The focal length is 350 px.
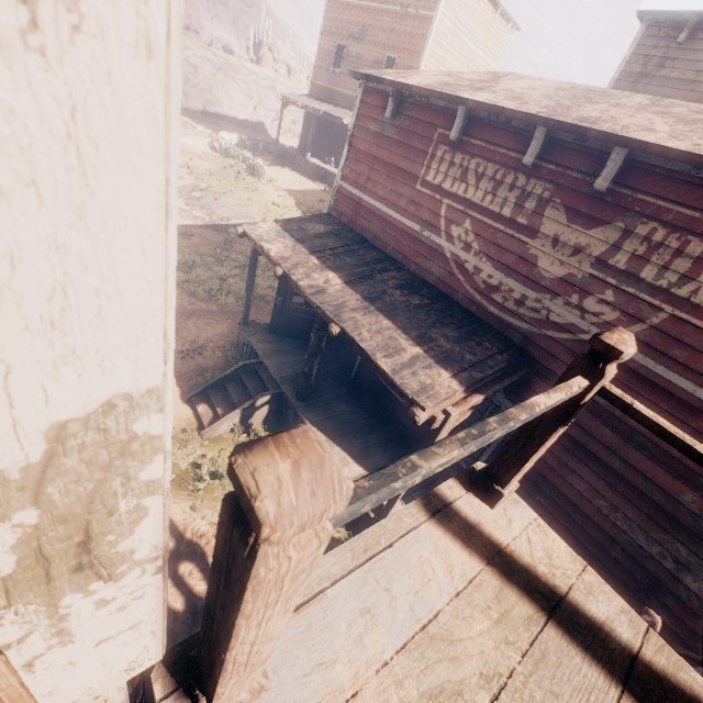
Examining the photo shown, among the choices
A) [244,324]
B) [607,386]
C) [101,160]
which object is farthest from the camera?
[244,324]

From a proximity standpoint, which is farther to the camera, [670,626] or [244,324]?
[244,324]

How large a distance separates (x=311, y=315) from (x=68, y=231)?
9.16 metres

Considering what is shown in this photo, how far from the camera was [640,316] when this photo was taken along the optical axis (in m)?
4.44

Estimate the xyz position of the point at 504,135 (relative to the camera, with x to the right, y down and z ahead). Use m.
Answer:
(2.36, -3.33, 5.42)

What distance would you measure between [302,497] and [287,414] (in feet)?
26.2

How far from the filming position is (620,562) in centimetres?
501

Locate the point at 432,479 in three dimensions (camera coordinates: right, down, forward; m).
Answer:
(1.65, 2.61, 7.18)

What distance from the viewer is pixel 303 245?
24.5 feet

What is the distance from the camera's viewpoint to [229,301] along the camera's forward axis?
12.0 m

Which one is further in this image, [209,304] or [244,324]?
[209,304]

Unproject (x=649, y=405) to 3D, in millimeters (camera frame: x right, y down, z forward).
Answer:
(3818, 696, 4500)

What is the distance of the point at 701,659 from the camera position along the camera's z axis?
2.97m

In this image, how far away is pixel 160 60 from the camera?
0.28 meters

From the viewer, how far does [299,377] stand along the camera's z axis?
851cm

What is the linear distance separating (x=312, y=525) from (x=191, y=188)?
64.5 ft

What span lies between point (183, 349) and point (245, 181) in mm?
12731

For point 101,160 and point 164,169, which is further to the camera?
point 164,169

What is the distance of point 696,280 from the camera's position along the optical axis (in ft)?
13.2

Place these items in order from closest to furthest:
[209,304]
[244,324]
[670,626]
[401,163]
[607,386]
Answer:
1. [607,386]
2. [670,626]
3. [401,163]
4. [244,324]
5. [209,304]

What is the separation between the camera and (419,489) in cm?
690

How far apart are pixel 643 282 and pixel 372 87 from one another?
6.35m

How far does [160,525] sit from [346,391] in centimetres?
797
